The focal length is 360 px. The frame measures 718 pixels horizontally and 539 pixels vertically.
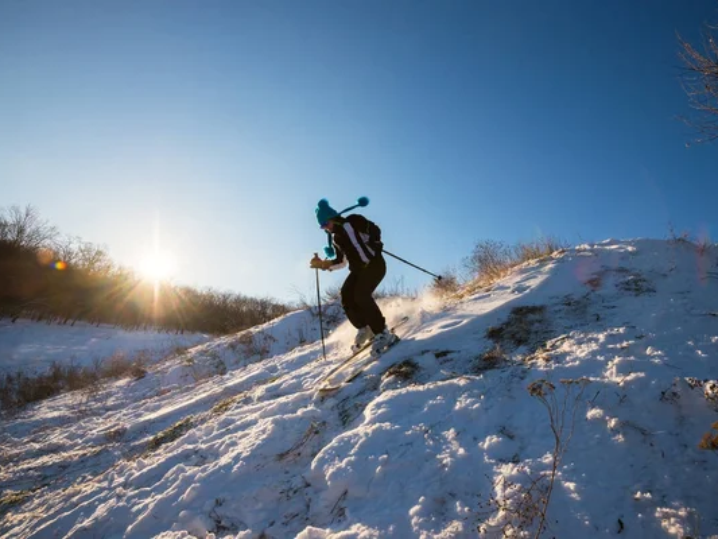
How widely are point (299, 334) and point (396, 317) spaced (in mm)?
5027

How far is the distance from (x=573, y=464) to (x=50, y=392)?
41.3 ft

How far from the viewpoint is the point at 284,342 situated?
10.8m

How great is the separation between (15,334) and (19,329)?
1.22 metres

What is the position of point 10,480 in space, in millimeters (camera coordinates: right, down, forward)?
(-4337, 2622, 4397)

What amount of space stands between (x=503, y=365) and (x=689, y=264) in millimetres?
2995

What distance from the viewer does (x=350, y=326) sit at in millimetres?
7748

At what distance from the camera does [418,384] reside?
11.2 ft

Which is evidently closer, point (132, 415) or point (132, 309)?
point (132, 415)

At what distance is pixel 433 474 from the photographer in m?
2.31

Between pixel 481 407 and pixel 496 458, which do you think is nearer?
pixel 496 458

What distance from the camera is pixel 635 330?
324 centimetres

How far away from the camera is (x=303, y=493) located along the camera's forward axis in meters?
2.59

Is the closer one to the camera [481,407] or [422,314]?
[481,407]

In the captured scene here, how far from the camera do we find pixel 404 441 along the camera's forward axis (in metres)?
2.65

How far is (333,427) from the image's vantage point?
326cm

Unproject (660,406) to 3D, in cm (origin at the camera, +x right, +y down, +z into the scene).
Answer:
(193, 88, 232)

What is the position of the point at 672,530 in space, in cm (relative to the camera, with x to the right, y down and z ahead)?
(145, 120, 167)

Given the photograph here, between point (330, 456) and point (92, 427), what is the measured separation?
542 cm

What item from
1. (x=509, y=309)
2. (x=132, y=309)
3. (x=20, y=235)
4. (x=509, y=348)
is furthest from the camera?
(x=132, y=309)

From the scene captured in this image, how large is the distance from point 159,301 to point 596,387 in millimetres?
32366

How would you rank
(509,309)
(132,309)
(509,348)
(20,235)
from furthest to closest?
(132,309) → (20,235) → (509,309) → (509,348)

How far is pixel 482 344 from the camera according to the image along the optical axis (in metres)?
3.95
